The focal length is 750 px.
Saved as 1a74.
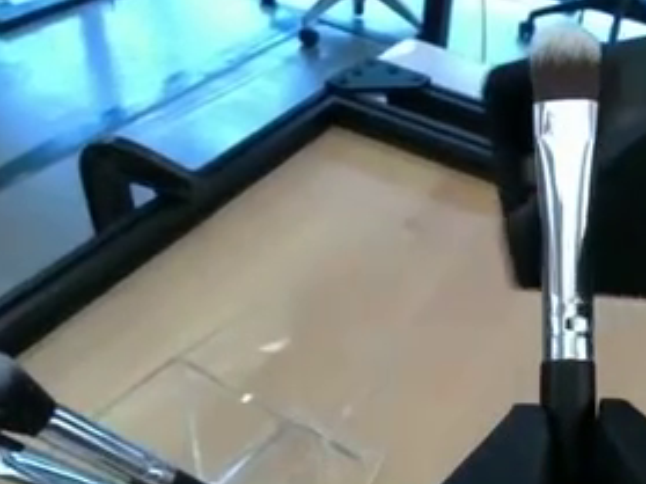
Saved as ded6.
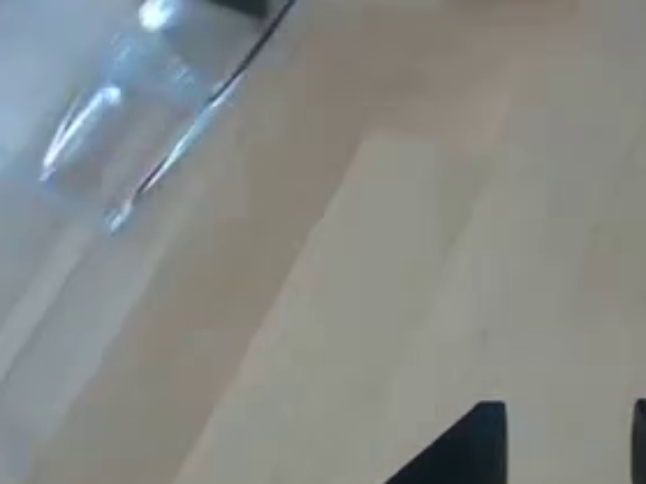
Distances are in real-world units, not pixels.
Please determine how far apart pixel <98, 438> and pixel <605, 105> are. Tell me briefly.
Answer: Close to 18.6 cm.
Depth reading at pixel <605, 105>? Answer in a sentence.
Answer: It's roughly 22.1 cm from the lens.
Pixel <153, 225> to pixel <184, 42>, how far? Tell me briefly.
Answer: Roughly 7.9 cm in a straight line.
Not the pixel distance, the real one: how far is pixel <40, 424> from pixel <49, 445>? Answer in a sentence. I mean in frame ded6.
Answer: It comes to 0.9 cm.
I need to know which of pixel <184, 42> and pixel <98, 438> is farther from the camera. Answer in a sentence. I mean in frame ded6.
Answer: Pixel <184, 42> is the more distant one.
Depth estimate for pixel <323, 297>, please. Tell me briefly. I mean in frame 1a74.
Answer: About 42.6 cm.
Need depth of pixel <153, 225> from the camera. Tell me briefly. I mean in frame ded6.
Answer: Roughly 27.4 cm.
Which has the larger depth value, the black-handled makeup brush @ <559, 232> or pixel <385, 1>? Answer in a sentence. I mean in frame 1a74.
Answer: Pixel <385, 1> is deeper.
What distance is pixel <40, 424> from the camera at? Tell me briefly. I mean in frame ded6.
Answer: About 25.4 cm from the camera.
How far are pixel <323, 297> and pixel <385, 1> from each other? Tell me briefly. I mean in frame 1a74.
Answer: Best guess: 233.9 cm.
